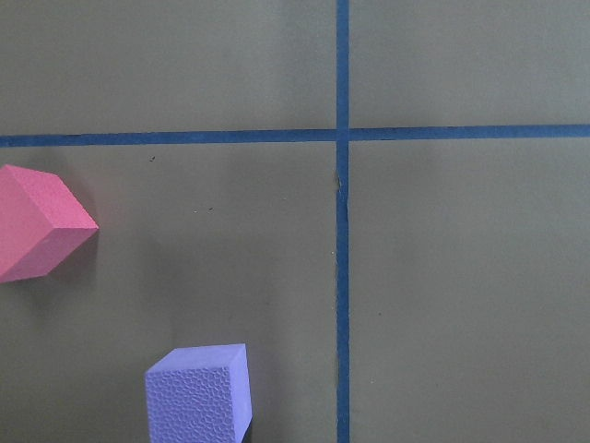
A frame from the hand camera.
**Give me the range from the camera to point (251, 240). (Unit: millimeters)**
354

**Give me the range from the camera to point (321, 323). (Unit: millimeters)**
350

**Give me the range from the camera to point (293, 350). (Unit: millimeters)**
351

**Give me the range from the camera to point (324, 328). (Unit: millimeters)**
350

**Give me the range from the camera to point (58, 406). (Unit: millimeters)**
361

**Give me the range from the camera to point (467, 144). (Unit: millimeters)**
346

